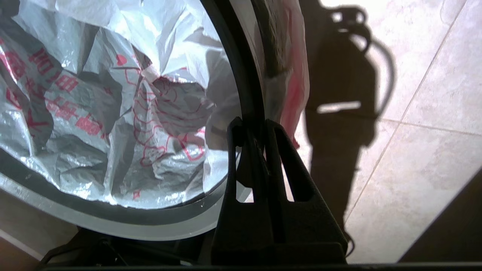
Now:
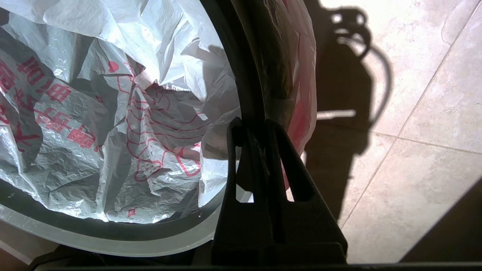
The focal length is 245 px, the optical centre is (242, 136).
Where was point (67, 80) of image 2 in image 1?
[75, 71]
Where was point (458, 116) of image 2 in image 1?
[461, 98]
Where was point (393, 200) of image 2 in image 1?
[399, 186]
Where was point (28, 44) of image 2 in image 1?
[36, 33]
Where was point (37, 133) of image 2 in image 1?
[47, 120]
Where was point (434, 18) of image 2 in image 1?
[432, 0]
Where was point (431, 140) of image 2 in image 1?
[435, 124]
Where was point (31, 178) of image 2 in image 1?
[42, 161]
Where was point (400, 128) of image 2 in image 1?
[402, 113]
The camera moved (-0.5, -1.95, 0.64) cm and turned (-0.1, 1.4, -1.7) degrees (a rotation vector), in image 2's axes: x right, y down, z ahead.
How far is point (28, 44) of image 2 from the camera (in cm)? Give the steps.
Match in image 1: (36, 33)
Lens distortion: small
With the camera's turn undone = (36, 33) rotated by (0.1, -1.4, 1.7) degrees = (29, 24)
Disparity in y = 24 - 44 = -20 px
Pixels from centre = 24 - 136 = -112 px
Depth = (focal length * move down - pixels from centre * move ahead) / disparity = (245 * (-1.95) - (-112) * 0.64) / (-20) = (-477.75 - (-71.68)) / (-20) = -406.07 / (-20) = 20.3 cm
